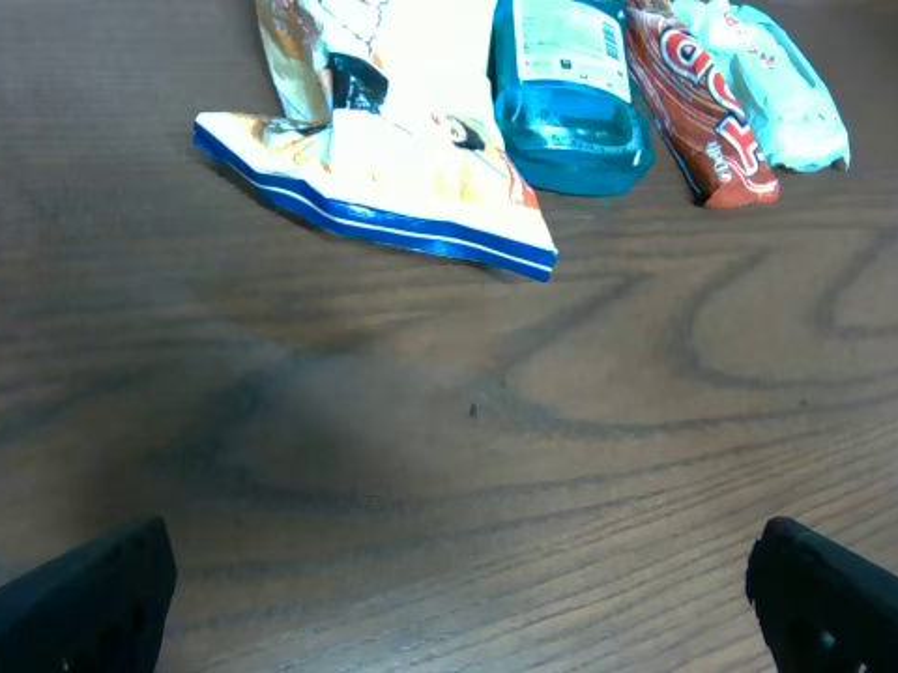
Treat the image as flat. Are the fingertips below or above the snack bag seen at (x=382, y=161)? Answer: below
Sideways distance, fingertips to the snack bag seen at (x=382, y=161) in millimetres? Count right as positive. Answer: -25
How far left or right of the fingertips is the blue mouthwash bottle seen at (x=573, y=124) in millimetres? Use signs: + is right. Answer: 52
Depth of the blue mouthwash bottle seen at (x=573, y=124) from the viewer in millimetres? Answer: 273
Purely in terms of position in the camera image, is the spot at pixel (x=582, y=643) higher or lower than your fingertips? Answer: lower
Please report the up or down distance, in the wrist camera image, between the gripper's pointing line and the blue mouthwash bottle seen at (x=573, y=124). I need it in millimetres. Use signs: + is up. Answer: 38
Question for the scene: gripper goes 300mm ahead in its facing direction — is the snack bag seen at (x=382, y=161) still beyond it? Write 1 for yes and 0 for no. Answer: 0
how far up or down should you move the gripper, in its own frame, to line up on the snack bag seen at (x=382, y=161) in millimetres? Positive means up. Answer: 36
